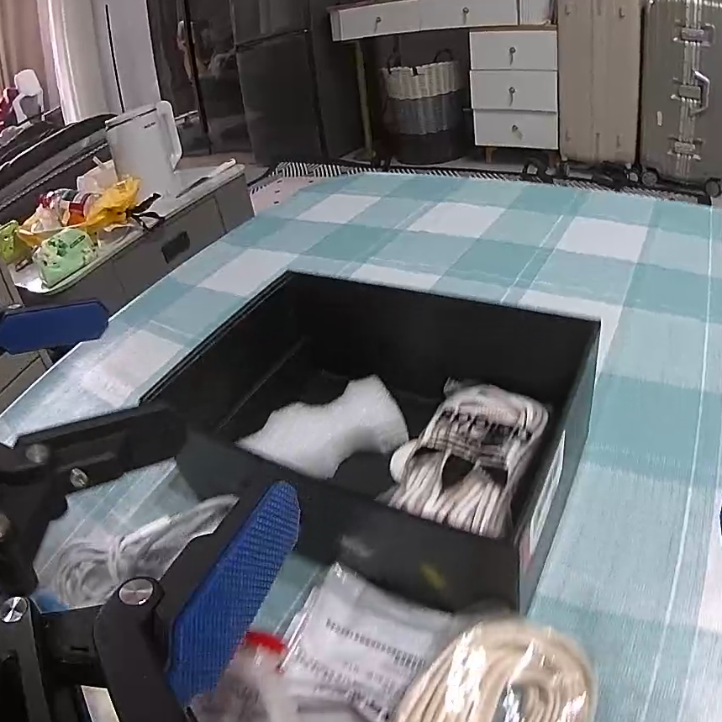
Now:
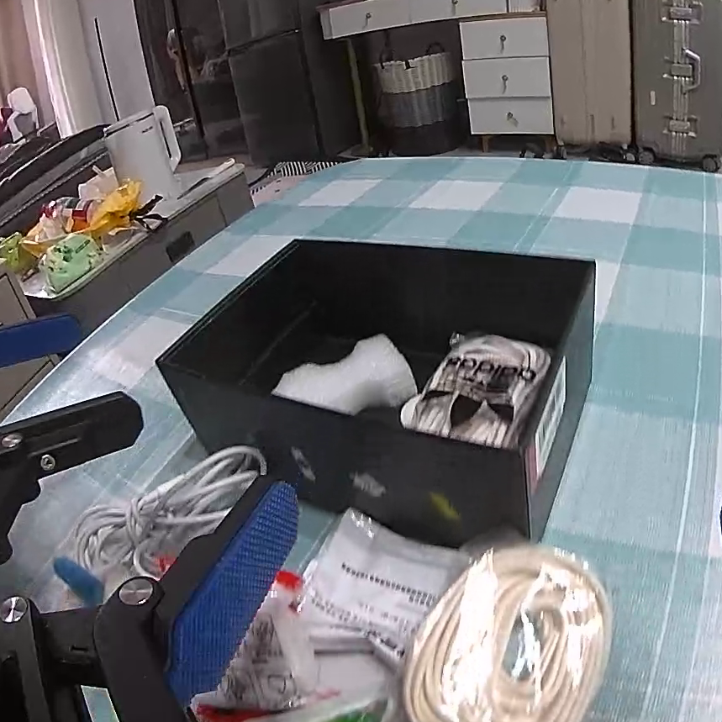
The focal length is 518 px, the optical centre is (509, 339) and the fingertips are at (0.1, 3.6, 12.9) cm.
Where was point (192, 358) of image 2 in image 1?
[175, 397]
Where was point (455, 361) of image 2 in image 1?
[449, 413]
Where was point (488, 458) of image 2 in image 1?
[479, 538]
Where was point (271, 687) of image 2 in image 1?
out of view
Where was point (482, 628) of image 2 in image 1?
[468, 700]
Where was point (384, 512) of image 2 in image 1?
[372, 570]
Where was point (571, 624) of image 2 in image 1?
[557, 699]
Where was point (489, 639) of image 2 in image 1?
[475, 711]
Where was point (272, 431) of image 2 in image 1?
[260, 474]
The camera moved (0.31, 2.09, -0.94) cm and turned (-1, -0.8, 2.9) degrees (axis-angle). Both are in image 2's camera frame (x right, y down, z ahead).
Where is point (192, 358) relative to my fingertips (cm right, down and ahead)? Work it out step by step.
Same point in image 1: (175, 397)
Lens distortion: too large to triangulate
Depth by eye ≈ 21.5 cm
Right of the camera ≈ -15.3 cm
Down from the camera ≈ 0.9 cm
Offset = (right, down, depth) - fingertips = (-15.3, 0.9, 21.5) - (0.1, 3.6, 12.9) = (-15.4, -2.7, 8.6) cm
Between the fingers? no
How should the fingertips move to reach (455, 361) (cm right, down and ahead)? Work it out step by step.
Same point in image 1: (449, 413)
Lens distortion: small
Corrected for the turn = (449, 413) rotated by (1, 0.8, -2.9) degrees = (460, 406)
Parallax in y = 406 - 361 = 45 px
Pixels from centre = 406 - 339 = 67 px
Depth = (focal length · move down - pixels from centre · move ahead) / parallax = (518 · 2.09 - 67 · (-0.94)) / 45 = (1082.62 - (-62.98)) / 45 = 1145.6 / 45 = 25.5 cm
Right of the camera = (x - centre x) · depth / focal length = (455 - 509) · 25.5 / 518 = -2.7 cm
Down from the camera = (y - centre y) · depth / focal length = (361 - 339) · 25.5 / 518 = 1.1 cm
Offset = (right, down, depth) - fingertips = (-2.7, 1.1, 25.5) - (0.1, 3.6, 12.9) = (-2.8, -2.5, 12.6) cm
Between the fingers? no
